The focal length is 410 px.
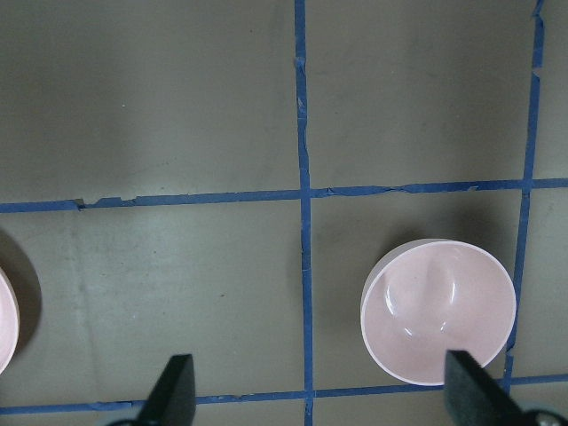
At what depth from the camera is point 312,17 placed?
37.4cm

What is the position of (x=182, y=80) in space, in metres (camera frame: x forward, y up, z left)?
(0.380, 0.120, 0.099)

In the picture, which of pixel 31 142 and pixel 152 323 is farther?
pixel 152 323

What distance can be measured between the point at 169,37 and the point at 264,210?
0.183 metres

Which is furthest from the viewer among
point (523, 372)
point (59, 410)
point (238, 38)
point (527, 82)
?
point (523, 372)

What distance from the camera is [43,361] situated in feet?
1.447

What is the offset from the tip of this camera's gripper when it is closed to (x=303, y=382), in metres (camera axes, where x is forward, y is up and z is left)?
(0.308, -0.137, -0.005)

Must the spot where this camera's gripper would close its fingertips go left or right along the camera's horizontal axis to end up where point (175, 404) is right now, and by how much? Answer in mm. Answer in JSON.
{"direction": "left", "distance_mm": 45}

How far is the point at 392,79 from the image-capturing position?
392mm

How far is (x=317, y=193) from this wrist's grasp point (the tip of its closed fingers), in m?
0.267

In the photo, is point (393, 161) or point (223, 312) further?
point (223, 312)

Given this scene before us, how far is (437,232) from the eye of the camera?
1.431ft

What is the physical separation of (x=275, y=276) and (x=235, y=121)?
0.165 meters

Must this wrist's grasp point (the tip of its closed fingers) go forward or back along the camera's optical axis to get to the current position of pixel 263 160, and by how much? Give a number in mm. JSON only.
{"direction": "forward", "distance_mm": 243}

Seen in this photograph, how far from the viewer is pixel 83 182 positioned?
0.397 m

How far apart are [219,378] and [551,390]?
39.9 cm

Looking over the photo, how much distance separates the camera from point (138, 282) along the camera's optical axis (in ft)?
1.394

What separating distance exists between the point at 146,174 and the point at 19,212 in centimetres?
13.2

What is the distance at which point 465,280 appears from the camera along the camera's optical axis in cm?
42.7

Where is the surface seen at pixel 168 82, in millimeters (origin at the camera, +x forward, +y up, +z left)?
(380, 119, 112)

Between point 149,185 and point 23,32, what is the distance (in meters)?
0.172

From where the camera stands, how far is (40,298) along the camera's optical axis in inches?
16.66

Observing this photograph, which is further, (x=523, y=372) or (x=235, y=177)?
(x=523, y=372)

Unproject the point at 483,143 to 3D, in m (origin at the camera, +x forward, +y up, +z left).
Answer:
(0.413, 0.067, -0.195)

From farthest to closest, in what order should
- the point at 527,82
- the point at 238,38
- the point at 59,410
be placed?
the point at 59,410
the point at 527,82
the point at 238,38

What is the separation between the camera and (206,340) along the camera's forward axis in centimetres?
44.6

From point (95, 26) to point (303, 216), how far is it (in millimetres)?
260
